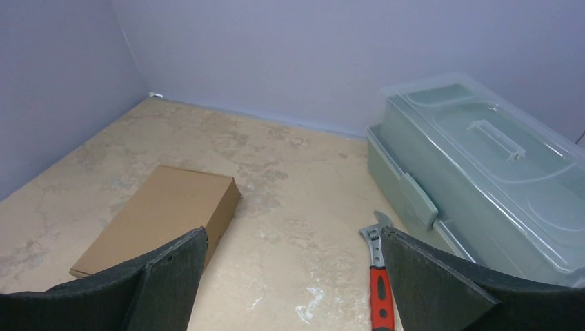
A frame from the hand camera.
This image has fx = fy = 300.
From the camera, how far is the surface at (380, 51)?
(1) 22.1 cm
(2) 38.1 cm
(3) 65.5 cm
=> (3) 65.5 cm
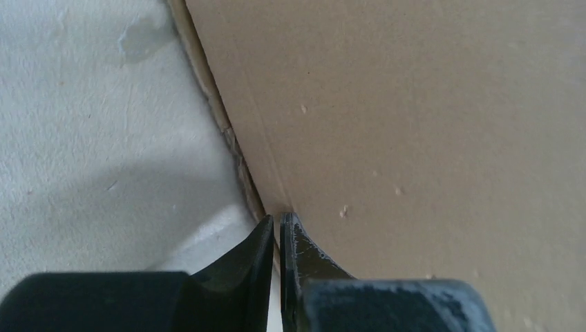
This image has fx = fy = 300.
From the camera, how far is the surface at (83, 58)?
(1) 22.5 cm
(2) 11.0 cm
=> (2) 11.0 cm
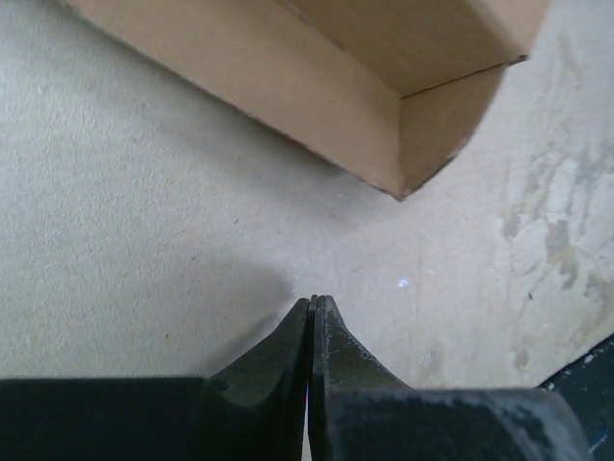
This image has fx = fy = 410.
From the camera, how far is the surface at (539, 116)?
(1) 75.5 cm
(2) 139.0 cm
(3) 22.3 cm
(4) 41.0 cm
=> (3) 22.3 cm
